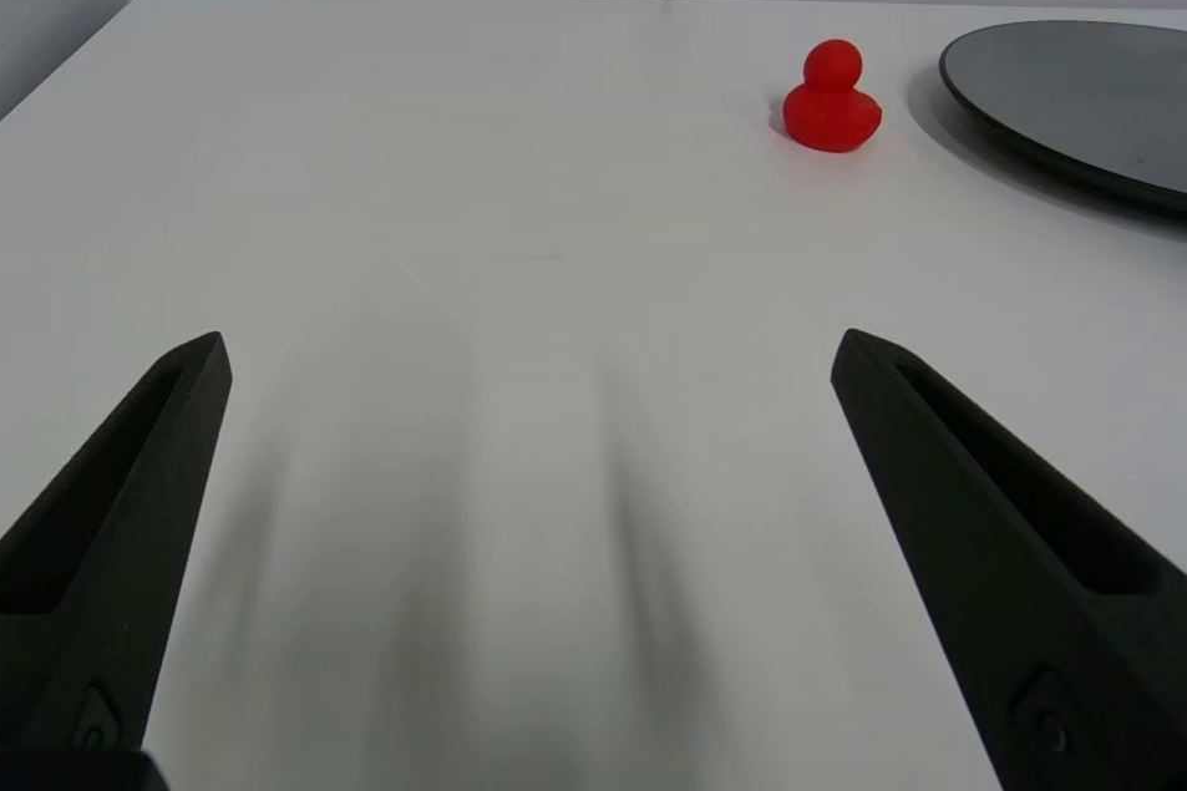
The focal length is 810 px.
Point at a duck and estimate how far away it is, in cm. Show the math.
Position in the image: (832, 97)
Edges: (802, 81), (879, 121)
Span in pixels = √((879 − 802)² + (121 − 81)²) = 87 px
Real span ≈ 4.1 cm
Depth = focal length × real span ÷ span in pixels = 810 × 4.1 ÷ 87 = 38.2 cm
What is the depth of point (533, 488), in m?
0.234
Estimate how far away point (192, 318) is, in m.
0.290
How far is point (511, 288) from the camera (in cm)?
30.7
